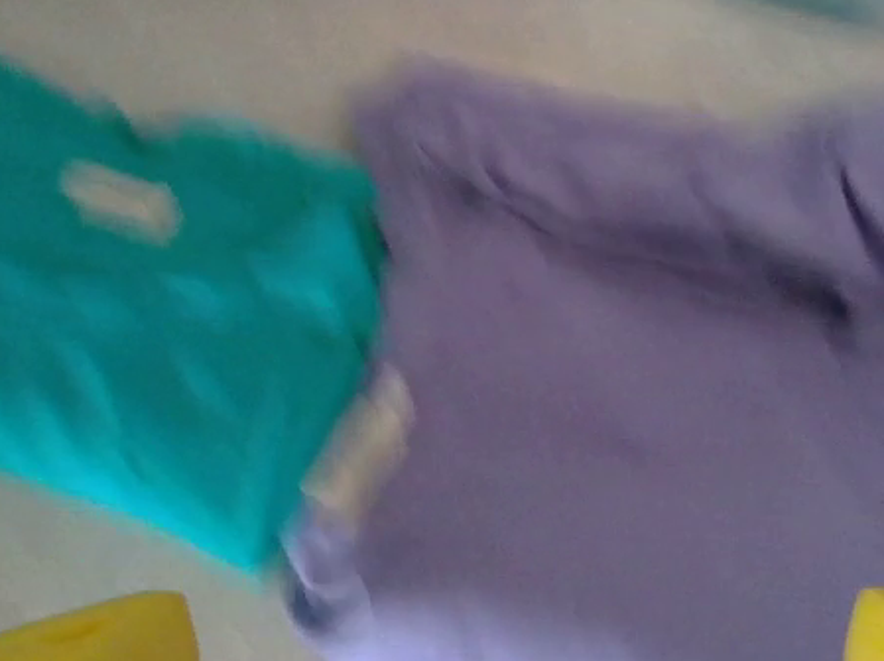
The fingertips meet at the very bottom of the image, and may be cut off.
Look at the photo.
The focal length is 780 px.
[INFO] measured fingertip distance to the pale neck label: 27.0 cm
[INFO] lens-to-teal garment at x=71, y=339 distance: 26.3 cm
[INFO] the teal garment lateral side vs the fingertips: left
